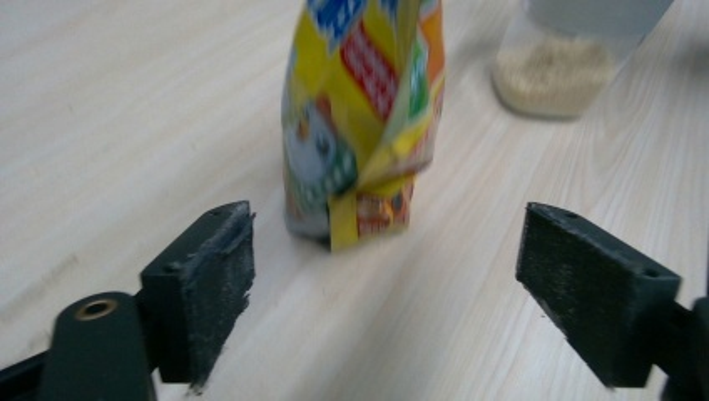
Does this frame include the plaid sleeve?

Nope.

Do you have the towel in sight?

Nope.

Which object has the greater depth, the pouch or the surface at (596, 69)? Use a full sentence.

In this photo, of the pouch and the surface at (596, 69), the more distant one is the surface at (596, 69).

